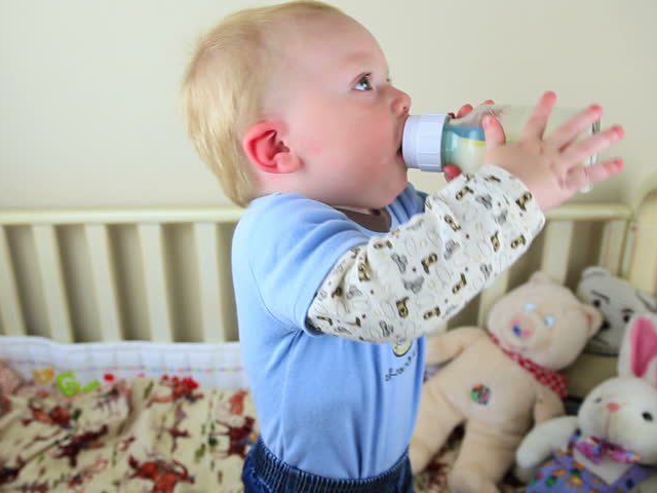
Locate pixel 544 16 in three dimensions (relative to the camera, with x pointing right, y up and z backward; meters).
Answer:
(0.42, 0.45, -1.16)

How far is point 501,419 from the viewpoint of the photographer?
1130 millimetres

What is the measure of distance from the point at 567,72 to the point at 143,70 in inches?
34.4

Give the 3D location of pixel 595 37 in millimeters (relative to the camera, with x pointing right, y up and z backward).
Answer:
(520, 408, -1168)

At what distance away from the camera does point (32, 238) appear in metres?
1.36

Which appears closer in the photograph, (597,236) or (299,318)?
(299,318)

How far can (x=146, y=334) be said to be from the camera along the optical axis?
1456 millimetres

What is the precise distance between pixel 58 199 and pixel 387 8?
0.85 m

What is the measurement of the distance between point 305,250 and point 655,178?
929 millimetres

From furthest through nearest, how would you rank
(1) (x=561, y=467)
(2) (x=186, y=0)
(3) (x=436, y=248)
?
(2) (x=186, y=0) → (1) (x=561, y=467) → (3) (x=436, y=248)

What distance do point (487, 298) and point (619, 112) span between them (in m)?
0.45

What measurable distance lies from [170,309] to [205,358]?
144mm

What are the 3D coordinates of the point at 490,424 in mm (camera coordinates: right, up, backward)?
(309, -342, -1137)

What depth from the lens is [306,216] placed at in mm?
472

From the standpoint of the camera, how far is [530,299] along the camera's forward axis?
1184 millimetres

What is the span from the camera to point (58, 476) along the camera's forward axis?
1109 mm

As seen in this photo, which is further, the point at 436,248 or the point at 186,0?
the point at 186,0

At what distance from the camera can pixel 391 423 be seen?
66 centimetres

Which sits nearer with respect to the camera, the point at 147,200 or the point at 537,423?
the point at 537,423

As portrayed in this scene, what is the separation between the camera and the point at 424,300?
16.3 inches

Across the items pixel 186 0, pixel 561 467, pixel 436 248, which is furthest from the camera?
pixel 186 0

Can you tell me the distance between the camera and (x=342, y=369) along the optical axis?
1.95ft

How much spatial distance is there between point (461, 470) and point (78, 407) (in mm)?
831
